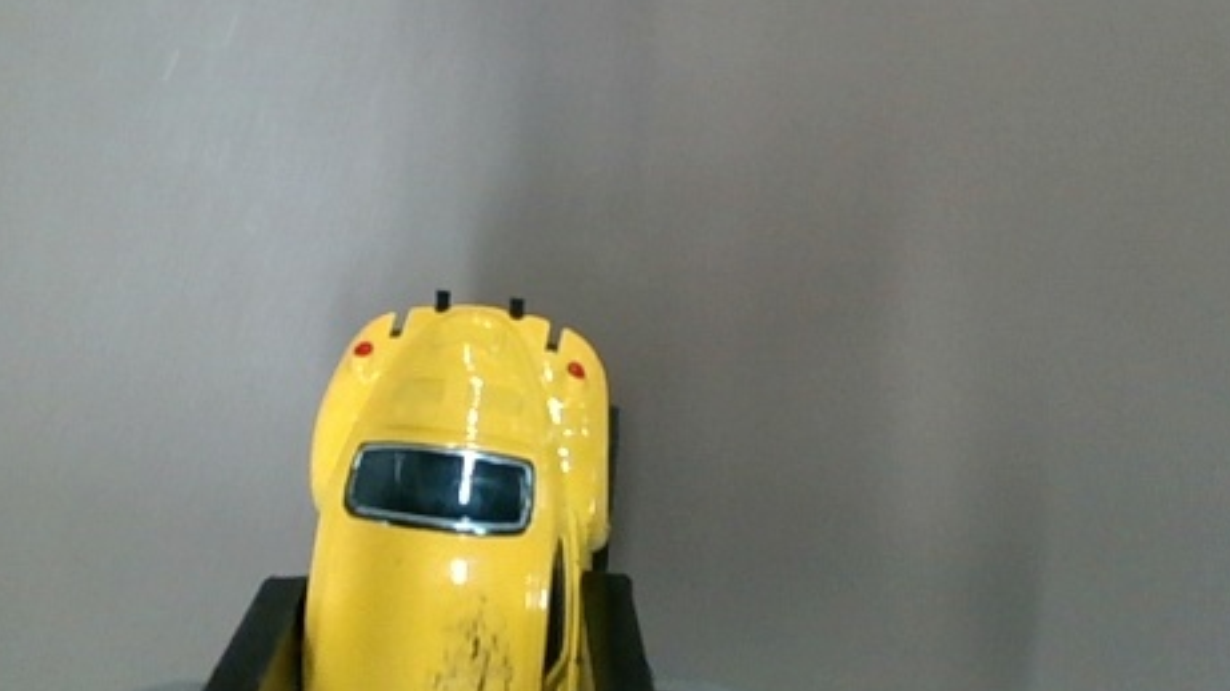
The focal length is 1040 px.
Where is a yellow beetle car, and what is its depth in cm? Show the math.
Location: (460, 462)
Endpoints: (309, 579), (581, 592)
Span in pixels = √((581 − 309)² + (592 − 579)²) = 272 px
Physical span ≈ 3.9 cm
Distance = focal length × physical span ÷ span in pixels = 1040 × 3.9 ÷ 272 = 14.9 cm
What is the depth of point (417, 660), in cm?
13.7
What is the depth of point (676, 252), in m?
0.27
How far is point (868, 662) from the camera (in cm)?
27.1
